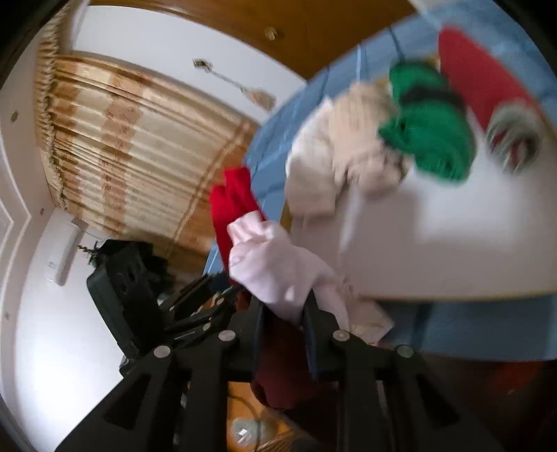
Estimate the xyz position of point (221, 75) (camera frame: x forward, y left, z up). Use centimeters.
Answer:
(101.1, 35.8, 102.5)

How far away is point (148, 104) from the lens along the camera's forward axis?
1008 mm

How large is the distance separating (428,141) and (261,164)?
41.0cm

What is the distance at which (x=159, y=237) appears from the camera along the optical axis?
2358 millimetres

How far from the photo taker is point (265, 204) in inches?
14.59

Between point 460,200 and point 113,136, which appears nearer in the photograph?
point 460,200

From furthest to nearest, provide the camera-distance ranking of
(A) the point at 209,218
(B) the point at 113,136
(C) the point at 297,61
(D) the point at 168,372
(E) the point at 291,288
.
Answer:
1. (A) the point at 209,218
2. (B) the point at 113,136
3. (C) the point at 297,61
4. (E) the point at 291,288
5. (D) the point at 168,372

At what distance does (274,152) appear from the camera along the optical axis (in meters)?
0.439

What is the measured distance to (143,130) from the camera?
1191mm

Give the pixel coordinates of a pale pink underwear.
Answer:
(274, 263)

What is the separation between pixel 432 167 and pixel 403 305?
0.110 meters

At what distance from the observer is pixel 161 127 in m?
1.199

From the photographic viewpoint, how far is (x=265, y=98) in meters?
1.156

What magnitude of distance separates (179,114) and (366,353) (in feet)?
4.958

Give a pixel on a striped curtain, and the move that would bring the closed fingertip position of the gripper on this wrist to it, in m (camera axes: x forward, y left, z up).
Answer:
[132, 145], offset (1.153, 1.158, 0.781)

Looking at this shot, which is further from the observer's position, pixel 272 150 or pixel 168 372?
pixel 272 150

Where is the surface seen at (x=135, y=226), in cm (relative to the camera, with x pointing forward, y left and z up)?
(217.5, 172.7, 16.5)

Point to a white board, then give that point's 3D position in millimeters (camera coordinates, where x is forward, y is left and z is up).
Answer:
(453, 236), at (107, -114, 2)

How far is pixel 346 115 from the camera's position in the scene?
175mm

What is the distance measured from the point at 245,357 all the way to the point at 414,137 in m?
0.174
